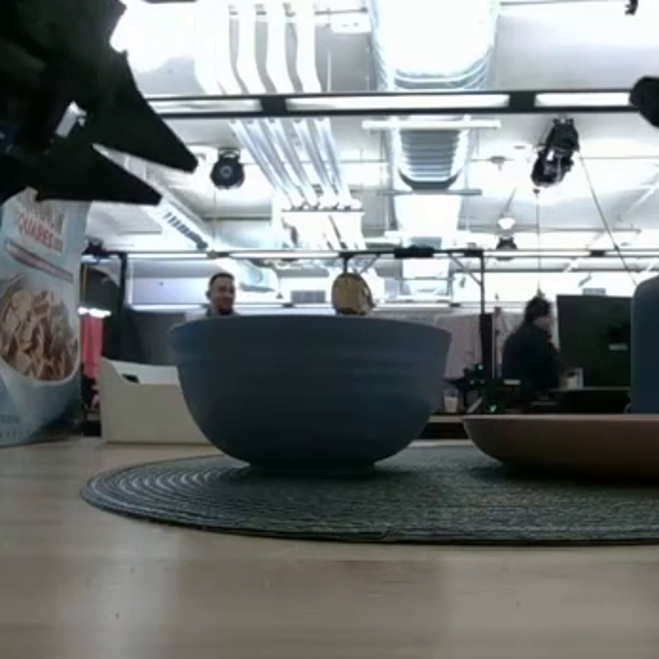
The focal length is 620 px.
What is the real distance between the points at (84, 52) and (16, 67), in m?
0.072
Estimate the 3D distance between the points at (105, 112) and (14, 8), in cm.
7.9
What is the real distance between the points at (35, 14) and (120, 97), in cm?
6.5
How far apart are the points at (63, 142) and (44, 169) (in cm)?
2.4
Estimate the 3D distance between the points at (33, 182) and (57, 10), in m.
0.109
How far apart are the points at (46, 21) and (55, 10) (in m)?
0.013
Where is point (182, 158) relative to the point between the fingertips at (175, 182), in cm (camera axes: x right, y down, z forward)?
1.5, -0.8, -2.9
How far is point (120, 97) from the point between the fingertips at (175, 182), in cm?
6.9
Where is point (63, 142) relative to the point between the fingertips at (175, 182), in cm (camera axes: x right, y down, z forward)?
-7.1, -2.4, -1.3
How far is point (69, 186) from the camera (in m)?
0.409
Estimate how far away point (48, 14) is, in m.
0.366
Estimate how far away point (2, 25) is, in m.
0.359
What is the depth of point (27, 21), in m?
0.354
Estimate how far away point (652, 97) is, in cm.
53.7
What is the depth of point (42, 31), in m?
0.359
